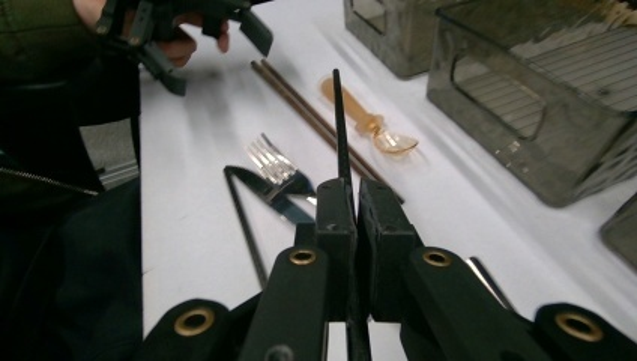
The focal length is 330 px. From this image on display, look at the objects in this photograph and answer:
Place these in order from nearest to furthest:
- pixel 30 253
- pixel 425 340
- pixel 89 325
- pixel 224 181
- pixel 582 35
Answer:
pixel 425 340 < pixel 224 181 < pixel 89 325 < pixel 30 253 < pixel 582 35

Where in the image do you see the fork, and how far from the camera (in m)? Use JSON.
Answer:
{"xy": [277, 167], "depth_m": 0.264}

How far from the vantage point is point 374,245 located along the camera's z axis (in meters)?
0.07

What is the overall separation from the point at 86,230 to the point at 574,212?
41.6 centimetres

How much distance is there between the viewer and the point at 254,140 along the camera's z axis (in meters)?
0.29

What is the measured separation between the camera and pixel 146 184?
273 mm

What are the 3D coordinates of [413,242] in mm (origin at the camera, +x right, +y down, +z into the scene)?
(21, 14, 71)

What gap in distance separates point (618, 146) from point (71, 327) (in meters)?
0.42

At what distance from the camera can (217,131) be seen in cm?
30.8

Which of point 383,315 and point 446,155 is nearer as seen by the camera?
point 383,315

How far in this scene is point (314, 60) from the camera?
1.223 feet

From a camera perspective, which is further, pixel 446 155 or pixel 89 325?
pixel 89 325

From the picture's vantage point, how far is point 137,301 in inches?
11.39

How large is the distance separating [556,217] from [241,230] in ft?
0.68

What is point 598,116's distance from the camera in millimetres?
161

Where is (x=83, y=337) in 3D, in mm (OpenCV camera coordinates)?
(-203, 136, 280)

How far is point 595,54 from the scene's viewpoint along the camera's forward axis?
0.31m

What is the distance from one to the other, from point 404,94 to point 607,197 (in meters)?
0.17
